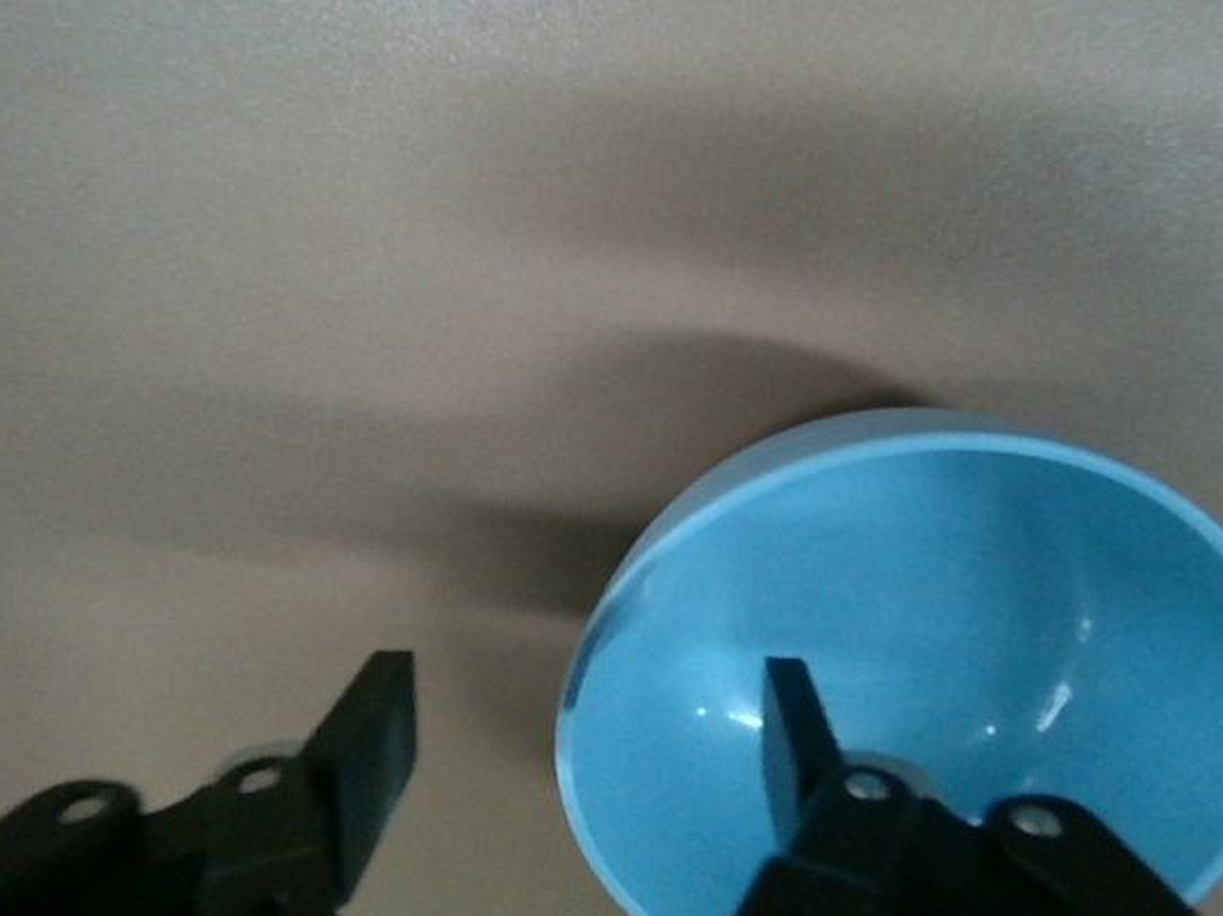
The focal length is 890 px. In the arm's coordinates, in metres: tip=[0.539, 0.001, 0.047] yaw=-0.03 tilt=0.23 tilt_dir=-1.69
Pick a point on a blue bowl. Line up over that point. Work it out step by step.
Blue bowl: pixel (1012, 616)
Going straight down, the gripper lands at: (591, 694)
Offset right in the picture ≈ 0.095 m
Offset up in the picture ≈ -0.003 m
Picture right, in the arm's axes = (cos(yaw), sin(yaw)) = (cos(-0.03), sin(-0.03)) = (1.000, -0.030)
Picture up, in the arm's axes = (-sin(yaw), cos(yaw)) = (0.030, 1.000)
Move = offset right × picture right + offset up × picture up = 0.095 × (1.000, -0.030) + (-0.003) × (0.030, 1.000) = (0.095, -0.006) m
Target = tip + move = (0.539, 0.001) + (0.095, -0.006) = (0.634, -0.005) m
Distance to move = √(0.095² + (-0.006)²) = 0.095 m
Lined up already (within 0.02 m)? 0.095 ≥ 0.02, so no
